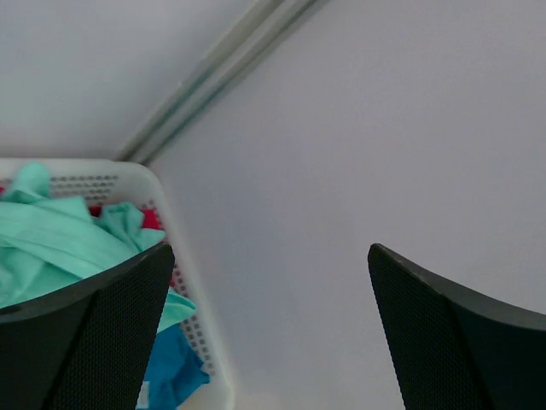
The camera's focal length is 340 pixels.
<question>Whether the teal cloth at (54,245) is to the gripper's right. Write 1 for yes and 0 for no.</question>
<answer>0</answer>
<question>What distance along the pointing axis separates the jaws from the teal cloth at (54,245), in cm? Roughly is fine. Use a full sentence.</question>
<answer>The teal cloth at (54,245) lies ahead of the gripper tips, along the gripper axis, by 10 cm.</answer>
